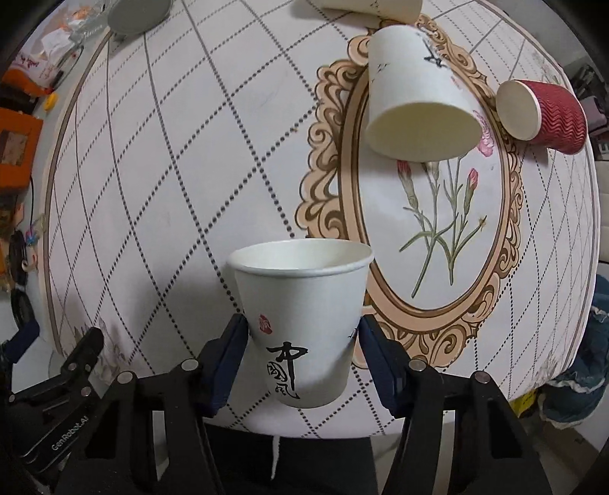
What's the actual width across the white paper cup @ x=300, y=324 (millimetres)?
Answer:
Around 56 millimetres
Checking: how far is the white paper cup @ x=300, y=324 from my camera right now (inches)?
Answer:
Around 3.7 inches
